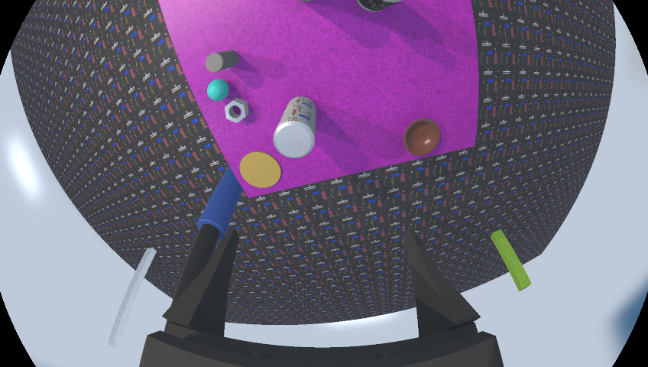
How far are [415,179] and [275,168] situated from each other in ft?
4.793

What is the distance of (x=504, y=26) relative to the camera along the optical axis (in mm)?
818

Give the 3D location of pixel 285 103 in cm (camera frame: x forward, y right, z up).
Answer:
(35.9, -6.9, 14.3)

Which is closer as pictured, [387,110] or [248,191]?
[387,110]

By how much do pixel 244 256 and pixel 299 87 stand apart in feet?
7.649

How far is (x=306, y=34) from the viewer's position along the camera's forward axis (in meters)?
0.285

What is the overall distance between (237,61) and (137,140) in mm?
1785

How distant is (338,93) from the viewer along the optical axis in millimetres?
350

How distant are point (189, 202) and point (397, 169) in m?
1.880

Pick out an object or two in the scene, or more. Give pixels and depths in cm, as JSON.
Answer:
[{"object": "ball", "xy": [218, 89], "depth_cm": 30.0}, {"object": "cylinder", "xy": [221, 60], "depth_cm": 24.6}, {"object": "bowl", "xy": [421, 137], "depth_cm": 39.7}, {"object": "can", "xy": [296, 128], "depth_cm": 25.0}, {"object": "coaster", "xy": [260, 169], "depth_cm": 43.7}, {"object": "nut", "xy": [232, 114], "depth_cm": 35.5}]

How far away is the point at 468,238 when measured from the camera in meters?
2.214

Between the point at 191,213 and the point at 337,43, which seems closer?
the point at 337,43

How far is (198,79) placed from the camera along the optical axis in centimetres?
31.6

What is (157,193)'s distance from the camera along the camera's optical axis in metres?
1.666

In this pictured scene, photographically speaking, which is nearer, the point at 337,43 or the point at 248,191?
the point at 337,43

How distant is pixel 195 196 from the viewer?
1.693 meters

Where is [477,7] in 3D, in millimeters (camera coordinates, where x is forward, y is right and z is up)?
(784, 1015, 1161)

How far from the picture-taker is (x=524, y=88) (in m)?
1.077
